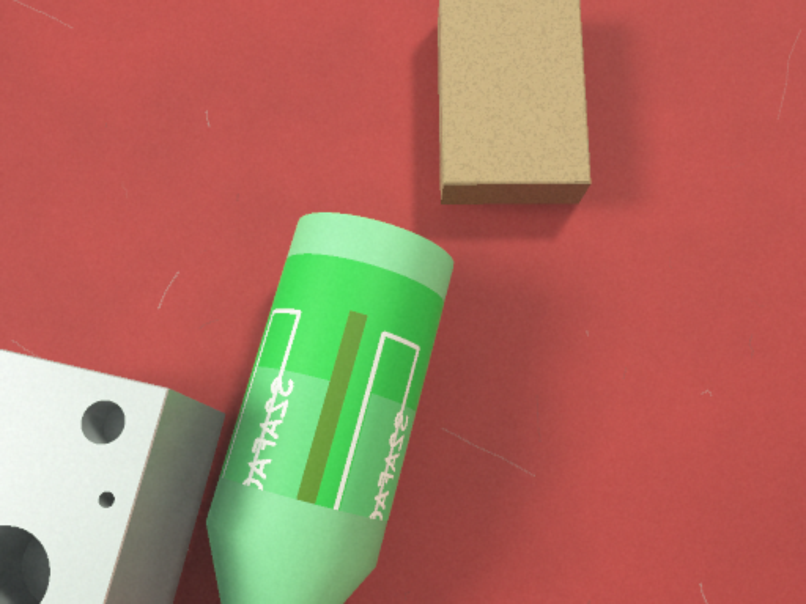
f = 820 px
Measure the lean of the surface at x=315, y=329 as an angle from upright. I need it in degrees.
73
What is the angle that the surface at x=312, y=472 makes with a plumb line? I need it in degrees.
83
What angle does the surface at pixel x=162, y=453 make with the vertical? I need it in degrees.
0
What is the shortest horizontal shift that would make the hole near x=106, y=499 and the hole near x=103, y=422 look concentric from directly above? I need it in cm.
2.2
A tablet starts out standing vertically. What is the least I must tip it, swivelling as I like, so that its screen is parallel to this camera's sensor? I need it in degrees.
77
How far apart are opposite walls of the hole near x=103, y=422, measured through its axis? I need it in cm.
1.3
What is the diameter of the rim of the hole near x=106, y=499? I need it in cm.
0.5
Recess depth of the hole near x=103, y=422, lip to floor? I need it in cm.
1.8
